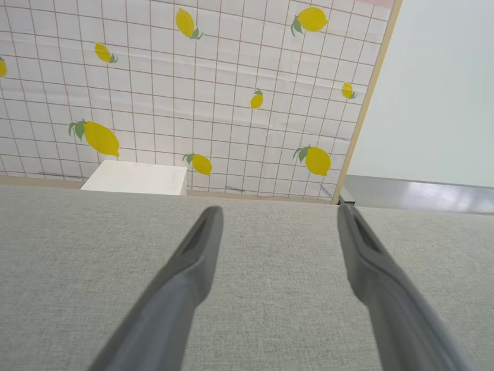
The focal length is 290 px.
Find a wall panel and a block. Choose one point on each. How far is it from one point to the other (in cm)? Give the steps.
Wall panel: at (127, 80), depth ≈ 67.5 cm
Block: at (136, 178), depth ≈ 72.7 cm
Gap in the image plane ≈ 22.7 cm
Depth gap = 72.7 − 67.5 = 5.2 cm
Total distance = √(gap in the image plane² + depth gap²) = √(22.7² + 5.2²) = 23.3 cm
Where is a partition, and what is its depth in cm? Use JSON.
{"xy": [483, 80], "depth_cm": 96.3}
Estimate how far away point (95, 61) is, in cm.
64.4
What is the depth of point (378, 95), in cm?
94.9
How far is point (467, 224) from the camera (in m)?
0.38
